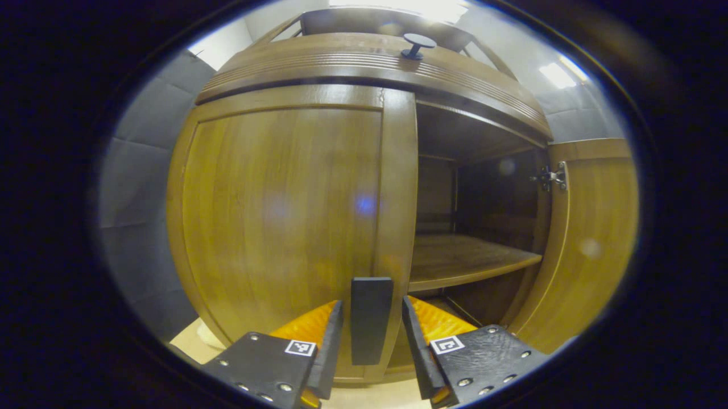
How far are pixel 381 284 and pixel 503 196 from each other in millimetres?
385

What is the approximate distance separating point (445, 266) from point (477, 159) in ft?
1.21

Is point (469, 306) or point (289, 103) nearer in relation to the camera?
point (289, 103)

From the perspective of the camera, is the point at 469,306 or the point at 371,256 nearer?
the point at 371,256

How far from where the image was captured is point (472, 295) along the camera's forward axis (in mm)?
389

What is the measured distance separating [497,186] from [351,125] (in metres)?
0.39

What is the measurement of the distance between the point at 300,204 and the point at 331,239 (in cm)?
4.3

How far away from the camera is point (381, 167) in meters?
0.15

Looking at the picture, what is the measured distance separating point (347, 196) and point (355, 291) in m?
0.09

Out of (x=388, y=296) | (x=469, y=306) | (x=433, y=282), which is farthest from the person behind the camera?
(x=469, y=306)

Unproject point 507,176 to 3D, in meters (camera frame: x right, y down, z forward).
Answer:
(0.327, -0.077, 0.315)

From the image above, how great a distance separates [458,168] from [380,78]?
1.566 feet

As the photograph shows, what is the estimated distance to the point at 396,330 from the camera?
0.15 meters

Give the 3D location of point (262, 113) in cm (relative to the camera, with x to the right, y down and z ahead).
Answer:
(-10.0, -10.4, 13.7)

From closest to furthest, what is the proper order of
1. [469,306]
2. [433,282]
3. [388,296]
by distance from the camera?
[388,296]
[433,282]
[469,306]

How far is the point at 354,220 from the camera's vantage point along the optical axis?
0.15m

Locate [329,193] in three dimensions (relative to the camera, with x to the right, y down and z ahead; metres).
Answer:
(-0.029, -0.012, 0.150)

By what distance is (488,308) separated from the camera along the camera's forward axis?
31.0cm

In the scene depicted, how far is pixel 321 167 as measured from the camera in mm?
149

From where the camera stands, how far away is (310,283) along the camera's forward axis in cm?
15.1

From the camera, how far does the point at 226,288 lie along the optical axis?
13.8 centimetres

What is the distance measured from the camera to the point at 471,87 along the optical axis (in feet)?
0.55
